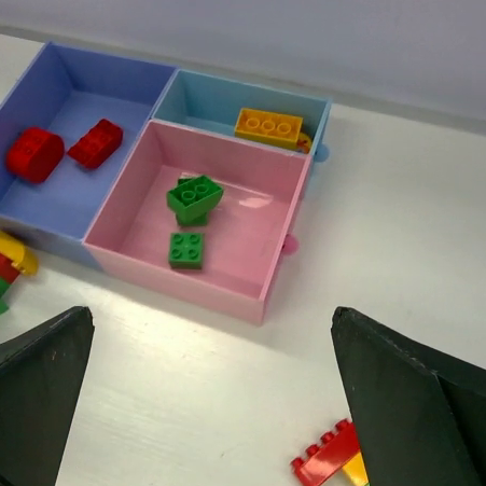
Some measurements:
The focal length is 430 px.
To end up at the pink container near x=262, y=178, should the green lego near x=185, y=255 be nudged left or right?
right
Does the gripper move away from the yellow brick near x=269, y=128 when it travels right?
no
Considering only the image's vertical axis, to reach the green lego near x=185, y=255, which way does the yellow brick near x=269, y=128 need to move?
down
